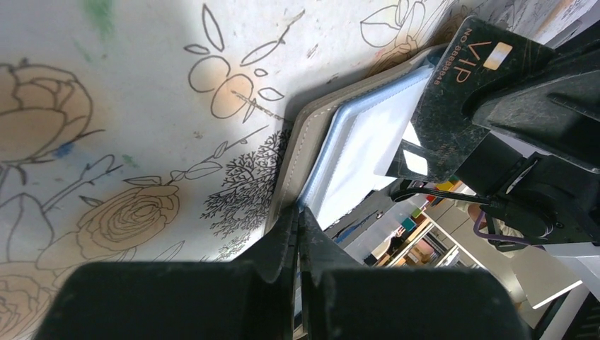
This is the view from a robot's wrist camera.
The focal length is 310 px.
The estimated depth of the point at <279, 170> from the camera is 11.9 centimetres.
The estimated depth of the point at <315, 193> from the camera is 13.8 centimetres.
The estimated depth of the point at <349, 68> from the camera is 10.2 centimetres.
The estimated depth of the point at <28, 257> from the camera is 6.6 centimetres.
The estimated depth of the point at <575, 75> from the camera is 13.4 centimetres.
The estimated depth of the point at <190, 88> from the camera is 6.5 centimetres.
